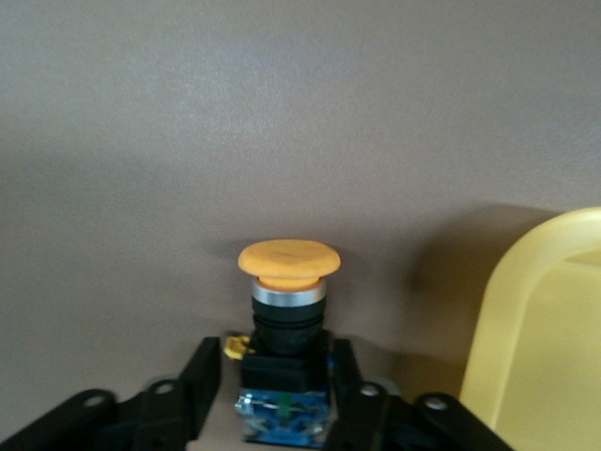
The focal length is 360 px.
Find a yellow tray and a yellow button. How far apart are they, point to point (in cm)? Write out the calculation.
Yellow tray: pixel (532, 375), depth ≈ 15.7 cm
Yellow button: pixel (286, 265), depth ≈ 13.1 cm
Offset across the image ≈ 11.8 cm
Depth offset = 15.7 - 13.1 = 2.6 cm
Total distance = √(offset across the image² + depth offset²) = √(11.8² + 2.6²) = 12.1 cm
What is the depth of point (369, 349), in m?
0.163
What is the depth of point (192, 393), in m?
0.120
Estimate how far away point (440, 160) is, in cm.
14.9
